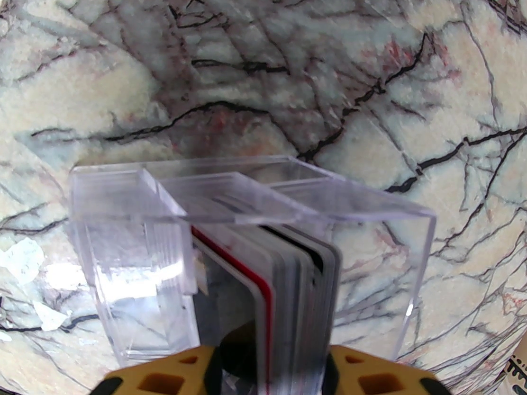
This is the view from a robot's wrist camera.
1. To center the credit cards @ (x=293, y=282) on the gripper's axis, what sideways and vertical motion is required (inches)? Use a full sentence.
Relative to where the gripper currently aims, the credit cards @ (x=293, y=282) lies 0.1 inches to the right and 1.2 inches up.
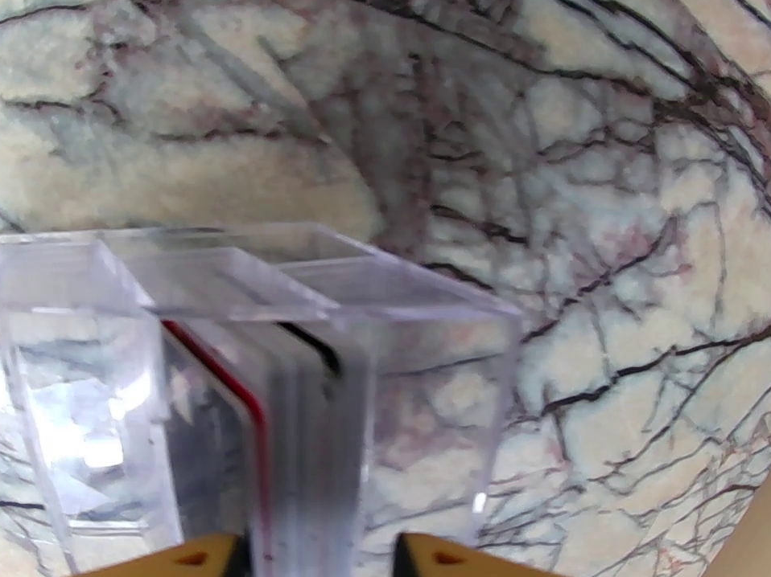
2. To center the credit cards @ (x=303, y=411) on the gripper's axis, what sideways and vertical motion is required (inches)? Use a full sentence.
Relative to where the gripper currently aims, the credit cards @ (x=303, y=411) lies 0.2 inches to the left and 0.9 inches up.
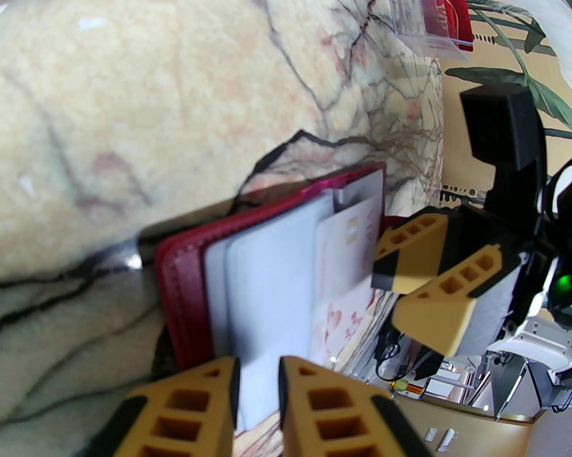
3. To center the pale credit card @ (x=346, y=250) on the gripper's axis, what sideways and vertical motion is required (inches)? Use a full sentence.
Relative to where the gripper currently aims, the pale credit card @ (x=346, y=250) lies 1.9 inches to the right and 0.4 inches up.
